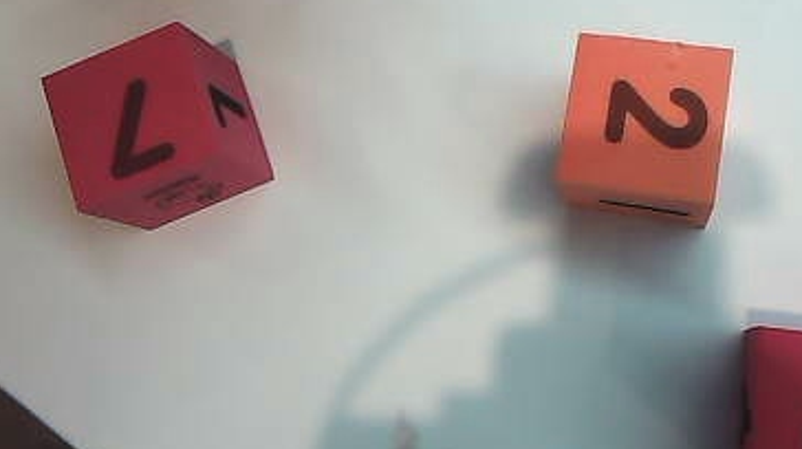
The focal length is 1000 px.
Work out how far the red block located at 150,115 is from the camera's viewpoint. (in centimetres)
33.4 centimetres

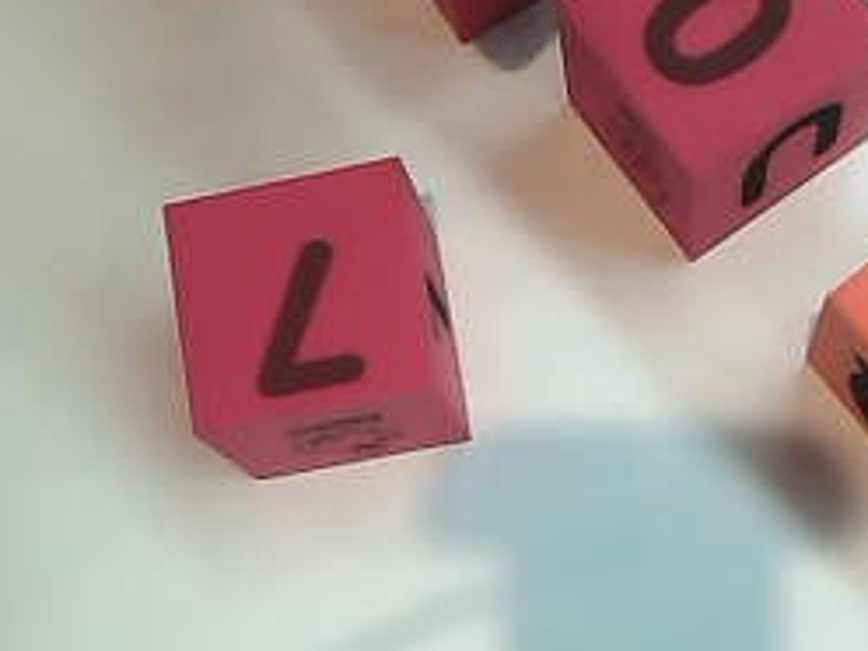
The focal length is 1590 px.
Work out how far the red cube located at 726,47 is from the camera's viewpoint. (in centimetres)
32.2 centimetres

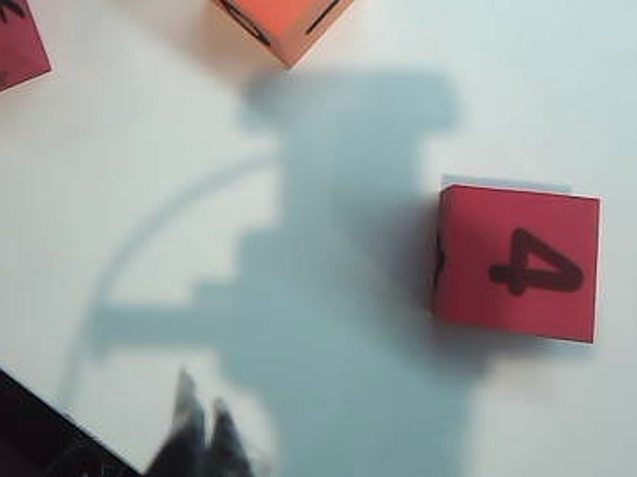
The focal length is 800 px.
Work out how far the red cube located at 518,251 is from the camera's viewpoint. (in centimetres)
28.0 centimetres

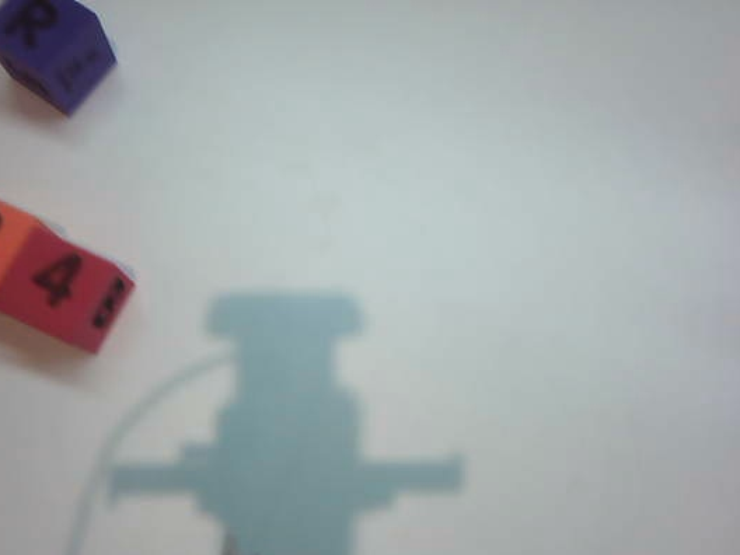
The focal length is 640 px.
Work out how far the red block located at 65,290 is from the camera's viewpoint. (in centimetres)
35.0 centimetres

